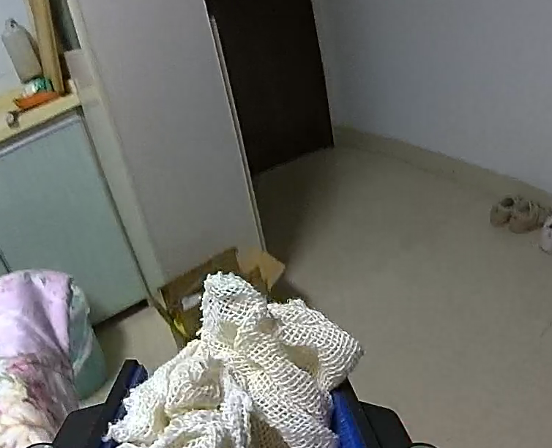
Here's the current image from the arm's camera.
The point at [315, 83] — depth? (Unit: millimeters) Approx. 2371 millimeters.
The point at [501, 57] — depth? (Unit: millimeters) Approx. 1542 millimeters.
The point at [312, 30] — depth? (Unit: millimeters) Approx. 2246 millimeters.
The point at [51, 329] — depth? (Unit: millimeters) Approx. 485 millimeters.
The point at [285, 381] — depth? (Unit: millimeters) Approx. 91 millimeters.
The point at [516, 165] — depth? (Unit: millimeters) Approx. 1711 millimeters.
